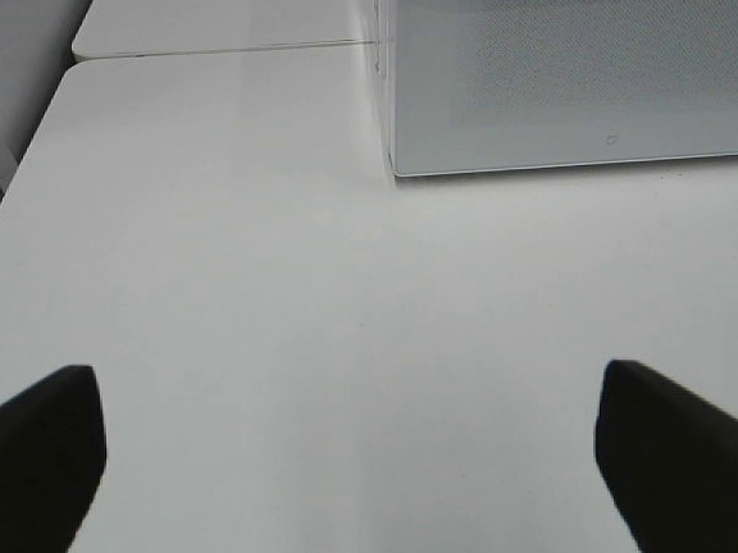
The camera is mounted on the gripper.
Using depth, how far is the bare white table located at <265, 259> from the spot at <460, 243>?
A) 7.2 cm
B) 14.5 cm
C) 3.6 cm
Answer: B
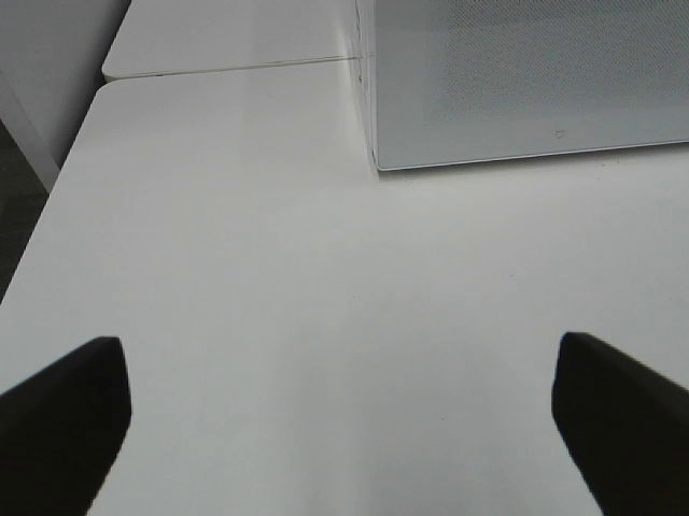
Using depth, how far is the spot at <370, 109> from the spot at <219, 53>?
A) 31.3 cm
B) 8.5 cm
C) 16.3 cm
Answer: A
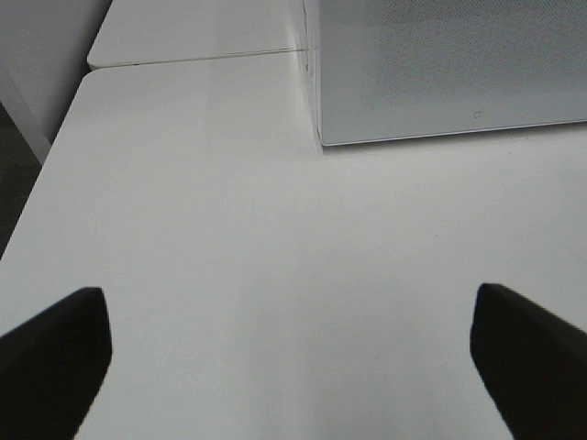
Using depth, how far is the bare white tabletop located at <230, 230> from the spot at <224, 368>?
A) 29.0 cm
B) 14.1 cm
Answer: B
